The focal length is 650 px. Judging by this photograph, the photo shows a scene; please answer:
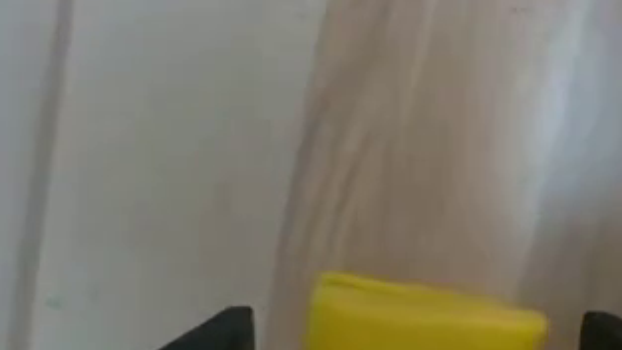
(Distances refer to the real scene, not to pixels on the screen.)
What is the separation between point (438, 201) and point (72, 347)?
73 millimetres

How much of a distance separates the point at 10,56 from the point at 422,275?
0.083 meters

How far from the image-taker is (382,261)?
0.114 m

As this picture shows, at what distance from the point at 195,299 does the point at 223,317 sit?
0.058ft

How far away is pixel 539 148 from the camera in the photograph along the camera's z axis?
11.0 cm

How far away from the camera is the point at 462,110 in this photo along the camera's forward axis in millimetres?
111

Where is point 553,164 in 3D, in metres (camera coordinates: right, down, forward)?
(0.042, -0.002, 0.109)

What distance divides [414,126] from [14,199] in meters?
0.074

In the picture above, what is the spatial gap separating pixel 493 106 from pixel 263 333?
0.058 metres

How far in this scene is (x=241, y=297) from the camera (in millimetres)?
118

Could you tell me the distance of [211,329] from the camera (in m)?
0.096

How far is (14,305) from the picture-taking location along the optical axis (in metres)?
0.123

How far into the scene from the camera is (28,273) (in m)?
0.123

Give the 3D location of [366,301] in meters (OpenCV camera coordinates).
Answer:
(0.009, 0.020, 0.098)

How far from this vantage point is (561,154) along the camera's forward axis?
0.358ft

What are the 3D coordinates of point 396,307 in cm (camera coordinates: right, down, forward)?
(1.3, 2.0, 9.7)

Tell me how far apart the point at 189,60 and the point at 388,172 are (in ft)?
0.131

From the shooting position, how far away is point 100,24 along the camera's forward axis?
11.8 cm
